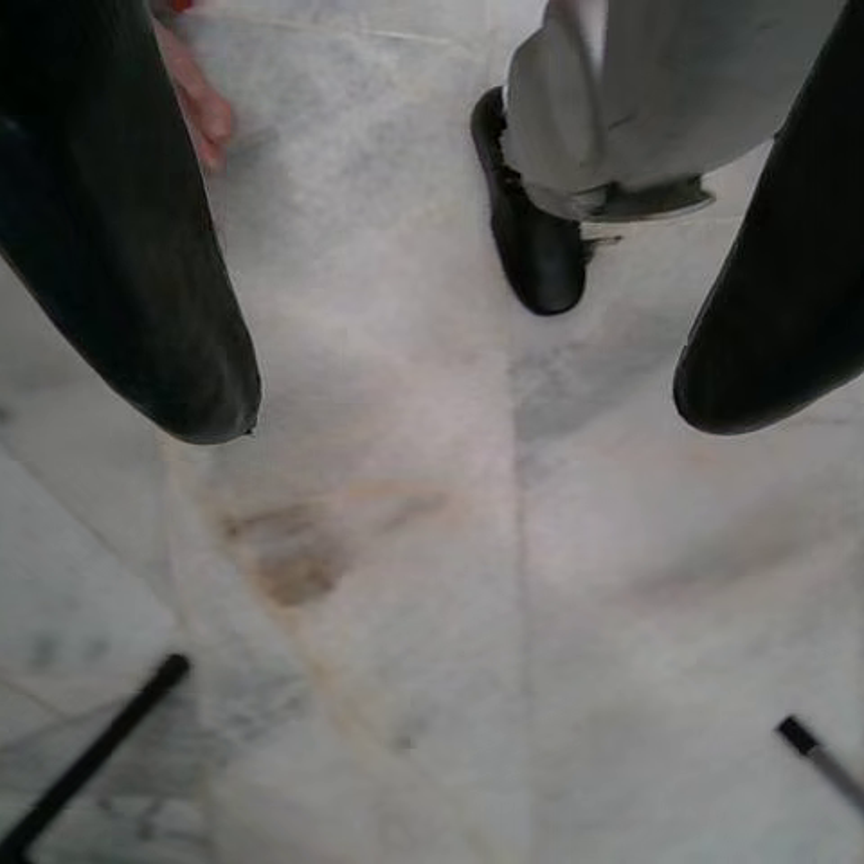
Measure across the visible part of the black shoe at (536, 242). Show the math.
Physical size ~ 16.4 cm
Opposite edges: (470, 129), (574, 306)
Size in the image = sqrt((574 - 470)**2 + (306 - 129)**2) = 205 px
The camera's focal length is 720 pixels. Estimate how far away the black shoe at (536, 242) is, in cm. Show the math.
Distance from the camera = focal length * physical size / size in the image = 720 * 16.4 / 205 = 57.6 cm
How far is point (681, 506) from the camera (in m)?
0.63
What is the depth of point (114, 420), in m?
0.62
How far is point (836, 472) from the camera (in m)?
0.63
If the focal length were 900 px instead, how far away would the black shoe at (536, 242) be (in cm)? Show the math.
Distance from the camera = focal length * physical size / size in the image = 900 * 16.4 / 205 = 72.0 cm
